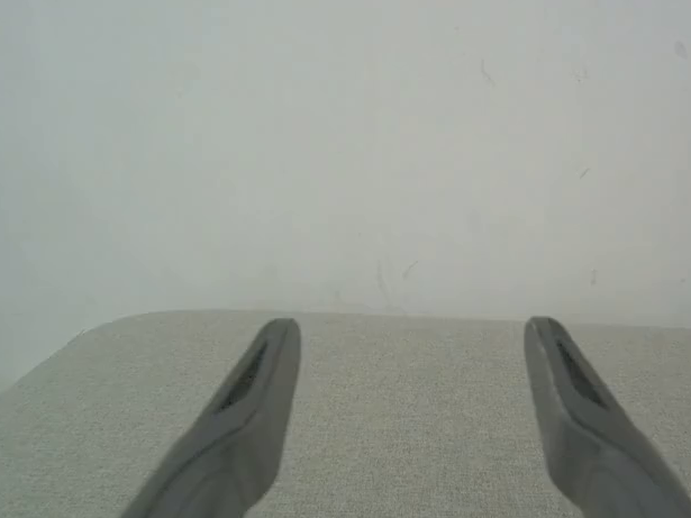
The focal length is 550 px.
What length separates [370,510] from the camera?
0.998 feet

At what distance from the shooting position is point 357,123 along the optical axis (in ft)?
2.030

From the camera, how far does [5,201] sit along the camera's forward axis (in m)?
0.744

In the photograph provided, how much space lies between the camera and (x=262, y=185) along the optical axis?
671 millimetres

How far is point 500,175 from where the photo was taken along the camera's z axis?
0.609 m

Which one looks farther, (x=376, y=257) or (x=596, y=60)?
(x=376, y=257)

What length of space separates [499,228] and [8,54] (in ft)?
1.923

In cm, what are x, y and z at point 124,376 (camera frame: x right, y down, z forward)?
(-17.7, 9.5, 47.8)

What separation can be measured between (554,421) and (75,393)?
45.7 cm

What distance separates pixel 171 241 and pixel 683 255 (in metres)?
0.619

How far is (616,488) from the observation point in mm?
65

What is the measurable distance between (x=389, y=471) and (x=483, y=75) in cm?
41.9

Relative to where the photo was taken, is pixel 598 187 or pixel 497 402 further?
pixel 598 187

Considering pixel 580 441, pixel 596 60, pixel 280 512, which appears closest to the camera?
pixel 580 441

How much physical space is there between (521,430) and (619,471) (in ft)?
1.005

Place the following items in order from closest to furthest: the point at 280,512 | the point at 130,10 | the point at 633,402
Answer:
the point at 280,512 → the point at 633,402 → the point at 130,10

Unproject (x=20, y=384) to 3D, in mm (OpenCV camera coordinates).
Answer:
(-269, 105, 504)

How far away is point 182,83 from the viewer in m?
0.641

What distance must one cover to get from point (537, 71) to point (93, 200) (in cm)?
54.3

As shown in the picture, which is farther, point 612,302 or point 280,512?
point 612,302

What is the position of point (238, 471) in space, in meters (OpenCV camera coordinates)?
(-0.014, 0.028, 0.077)

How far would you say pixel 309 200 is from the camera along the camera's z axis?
26.22 inches

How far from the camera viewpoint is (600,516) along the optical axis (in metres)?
0.068
